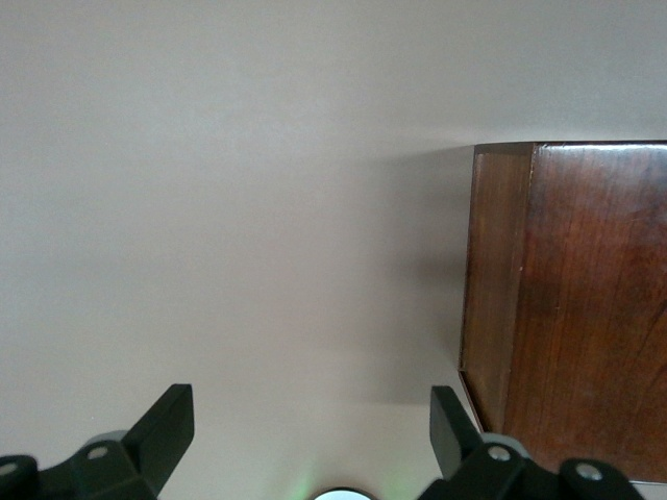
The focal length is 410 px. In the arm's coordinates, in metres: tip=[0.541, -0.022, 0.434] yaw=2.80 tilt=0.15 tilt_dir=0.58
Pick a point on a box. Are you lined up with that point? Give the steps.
Box: at (583, 313)
Where the gripper would land: (357, 233)
Error right in the image ~ 0.221 m
Error up in the image ~ -0.042 m
Image right, in the arm's axes = (cos(yaw), sin(yaw)) = (cos(2.80), sin(2.80)) = (-0.942, 0.335)
Image up, in the arm's axes = (-sin(yaw), cos(yaw)) = (-0.335, -0.942)
Move = error right * image right + error up * image up = 0.221 * (-0.942, 0.335) + (-0.042) * (-0.335, -0.942) = (-0.194, 0.114) m
New position = tip + move = (0.541, -0.022) + (-0.194, 0.114) = (0.347, 0.092) m
Distance to move = sqrt((-0.194)**2 + 0.114**2) = 0.225 m
Lined up (within 0.02 m)? 0.225 >= 0.02, so no
